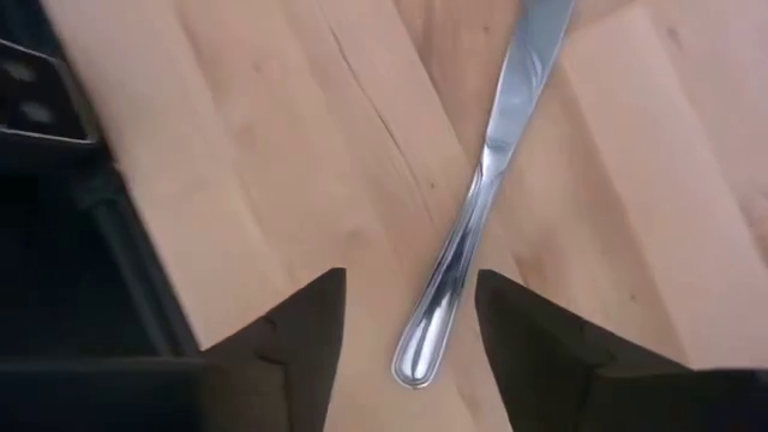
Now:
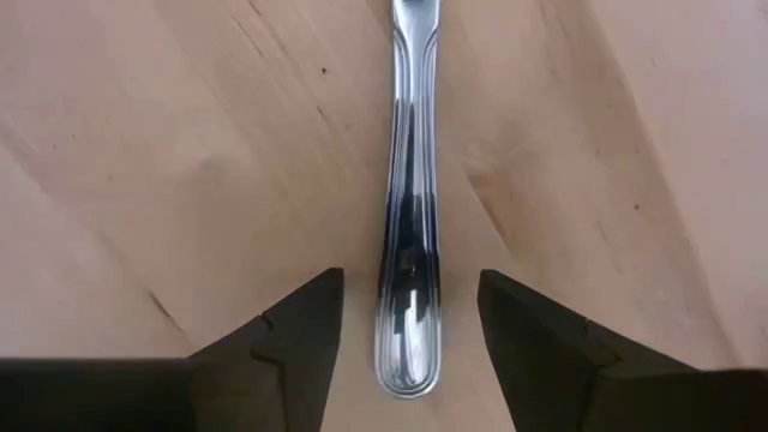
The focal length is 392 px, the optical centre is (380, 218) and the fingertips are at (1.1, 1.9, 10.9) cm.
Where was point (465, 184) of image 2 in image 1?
[510, 262]
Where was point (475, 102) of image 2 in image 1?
[522, 213]
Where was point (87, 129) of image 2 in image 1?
[292, 200]
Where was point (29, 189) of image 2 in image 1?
[253, 228]
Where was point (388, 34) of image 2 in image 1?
[473, 167]
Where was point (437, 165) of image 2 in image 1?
[482, 240]
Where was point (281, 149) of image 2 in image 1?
[399, 230]
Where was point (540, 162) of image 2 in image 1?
[564, 256]
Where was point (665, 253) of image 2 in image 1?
[653, 334]
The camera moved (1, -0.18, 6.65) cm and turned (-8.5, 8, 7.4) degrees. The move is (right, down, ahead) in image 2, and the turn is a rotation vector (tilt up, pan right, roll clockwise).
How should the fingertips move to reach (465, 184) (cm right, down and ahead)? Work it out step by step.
Match in image 1: (510, 262)
Lens distortion: small, but the point shifts too little to triangulate reliably
Depth ≈ 10.8 cm
Right of the camera = (x - centre x) * depth / focal length = (465 - 380) * 10.8 / 392 = 2.3 cm
Down from the camera = (y - centre y) * depth / focal length = (184 - 218) * 10.8 / 392 = -0.9 cm
From the fingertips = (right, down, depth) - fingertips = (2.3, -0.9, 10.8) - (1.1, 1.9, 10.9) = (1.2, -2.8, -0.1) cm
Between the fingers? no
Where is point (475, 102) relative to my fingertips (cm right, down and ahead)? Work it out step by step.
Match in image 1: (522, 213)
Lens distortion: small
With the camera's turn undone = (522, 213) rotated by (8.5, -8, -7.4) degrees = (459, 141)
Disparity in y = 141 - 102 = 39 px
Pixels from centre = 141 - 218 = -77 px
Depth = (focal length * move down - pixels from centre * move ahead) / disparity = (392 * (-0.18) - (-77) * 6.65) / 39 = (-70.56 - (-512.05)) / 39 = 441.49 / 39 = 11.3 cm
Right of the camera = (x - centre x) * depth / focal length = (475 - 380) * 11.3 / 392 = 2.7 cm
Down from the camera = (y - centre y) * depth / focal length = (102 - 218) * 11.3 / 392 = -3.3 cm
From the fingertips = (right, down, depth) - fingertips = (2.7, -3.3, 11.3) - (1.1, 1.9, 10.9) = (1.6, -5.2, 0.4) cm
Between the fingers? no
